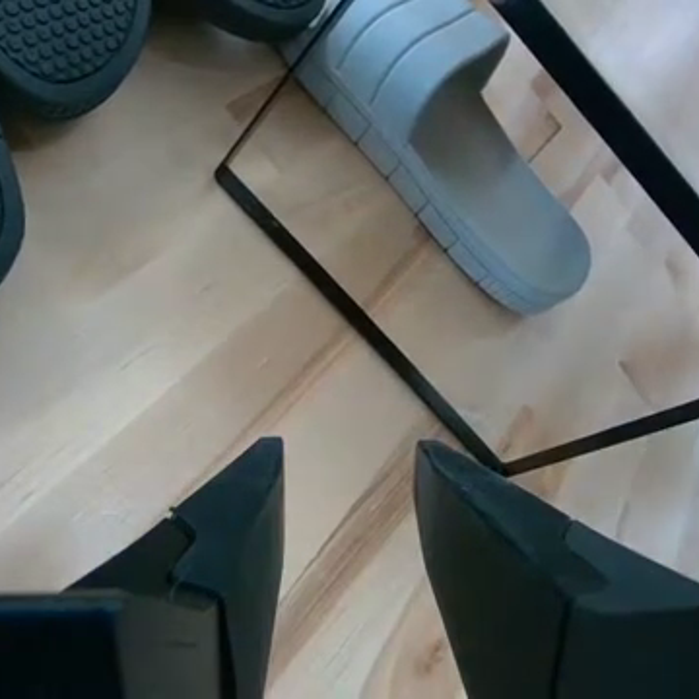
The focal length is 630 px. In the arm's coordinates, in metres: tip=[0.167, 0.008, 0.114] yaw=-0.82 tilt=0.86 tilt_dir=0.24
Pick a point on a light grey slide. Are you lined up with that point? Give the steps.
Light grey slide: pixel (399, 66)
Going straight down, the gripper lands at: (144, 531)
Offset right in the picture ≈ 0.098 m
Offset up in the picture ≈ 0.223 m
Picture right, in the arm's axes = (cos(yaw), sin(yaw)) = (cos(-0.82), sin(-0.82)) = (0.682, -0.731)
Picture up, in the arm's axes = (-sin(yaw), cos(yaw)) = (0.731, 0.682)
Move = offset right × picture right + offset up × picture up = 0.098 × (0.682, -0.731) + 0.223 × (0.731, 0.682) = (0.230, 0.080) m
Target = tip + move = (0.167, 0.008) + (0.230, 0.080) = (0.397, 0.088) m
Length of the move = √(0.230² + 0.080²) = 0.244 m
Lined up (within 0.02 m)? 0.244 ≥ 0.02, so no
